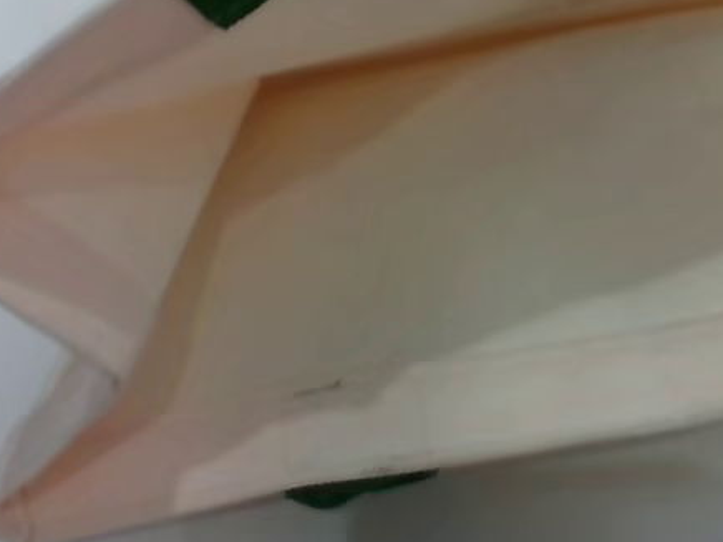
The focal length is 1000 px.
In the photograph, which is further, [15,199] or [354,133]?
[354,133]

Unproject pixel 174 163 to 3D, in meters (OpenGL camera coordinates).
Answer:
(-0.050, 0.029, -0.272)

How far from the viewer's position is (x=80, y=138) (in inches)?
9.47

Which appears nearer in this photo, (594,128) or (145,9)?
(145,9)

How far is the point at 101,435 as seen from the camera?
24.3cm

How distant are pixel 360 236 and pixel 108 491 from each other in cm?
9.9

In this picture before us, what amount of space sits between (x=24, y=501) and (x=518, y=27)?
0.702 feet

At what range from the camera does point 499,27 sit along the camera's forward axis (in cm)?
33.2

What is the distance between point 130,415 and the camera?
24.8 cm

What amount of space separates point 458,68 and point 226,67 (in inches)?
4.16

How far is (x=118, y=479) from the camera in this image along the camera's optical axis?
23.6 cm

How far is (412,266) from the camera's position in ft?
0.89

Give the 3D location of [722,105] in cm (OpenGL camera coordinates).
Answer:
(10.6, 4.9, -29.8)

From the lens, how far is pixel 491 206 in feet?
0.93

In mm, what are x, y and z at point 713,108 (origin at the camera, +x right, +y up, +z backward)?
(103, 48, -298)

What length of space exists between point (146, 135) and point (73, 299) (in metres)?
0.06

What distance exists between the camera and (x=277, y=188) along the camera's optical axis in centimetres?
30.6

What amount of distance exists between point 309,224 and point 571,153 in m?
0.08

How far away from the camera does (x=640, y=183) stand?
0.28m

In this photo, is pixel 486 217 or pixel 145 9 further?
pixel 486 217
